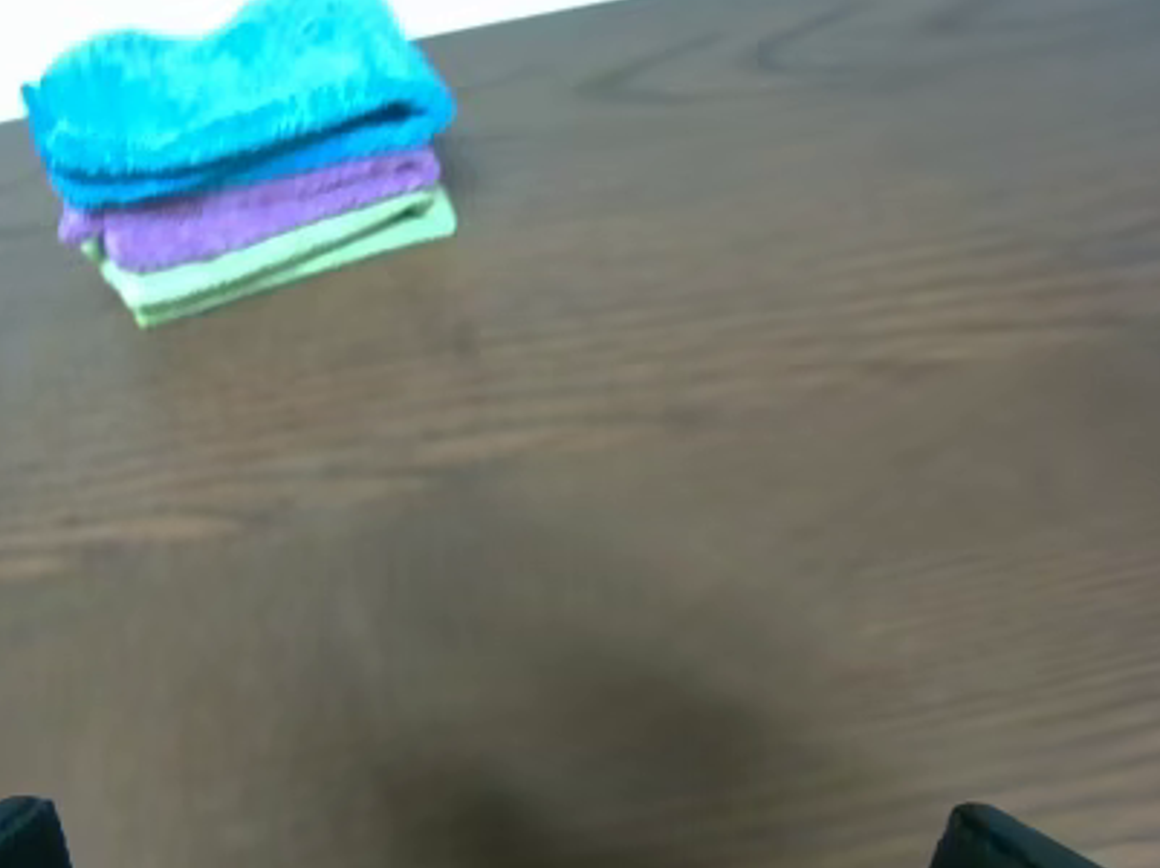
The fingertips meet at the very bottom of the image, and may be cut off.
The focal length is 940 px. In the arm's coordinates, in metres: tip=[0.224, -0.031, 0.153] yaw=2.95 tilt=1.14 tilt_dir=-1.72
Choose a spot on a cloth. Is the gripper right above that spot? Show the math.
Cloth: pixel (253, 105)
Spot straight below the gripper: below the picture
Gap right in the picture ≈ -0.099 m
Gap up in the picture ≈ 0.320 m
Picture right, in the arm's axes = (cos(yaw), sin(yaw)) = (cos(2.95), sin(2.95)) = (-0.982, 0.190)
Picture up, in the arm's axes = (-sin(yaw), cos(yaw)) = (-0.190, -0.982)
Move = gap right × picture right + gap up × picture up = -0.099 × (-0.982, 0.190) + 0.320 × (-0.190, -0.982) = (0.036, -0.333) m
Target = tip + move = (0.224, -0.031) + (0.036, -0.333) = (0.260, -0.364) m
Length of the move = √(0.036² + (-0.333)²) = 0.335 m
Lined up (within 0.02 m)? 0.335 ≥ 0.02, so no
